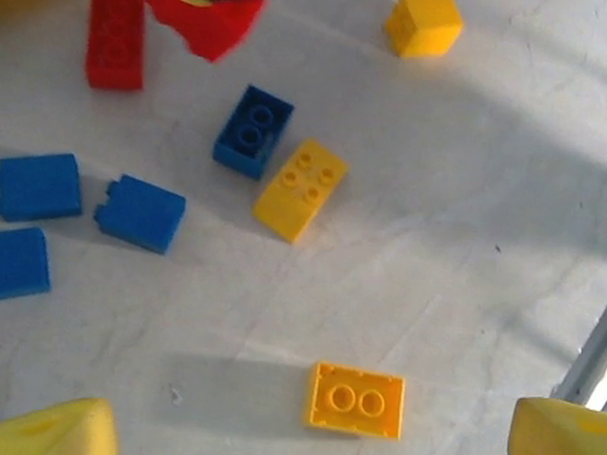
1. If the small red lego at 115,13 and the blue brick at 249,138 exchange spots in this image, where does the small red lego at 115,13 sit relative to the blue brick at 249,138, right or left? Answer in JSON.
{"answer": "right"}
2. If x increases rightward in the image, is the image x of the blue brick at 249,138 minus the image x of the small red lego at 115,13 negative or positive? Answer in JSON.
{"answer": "positive"}
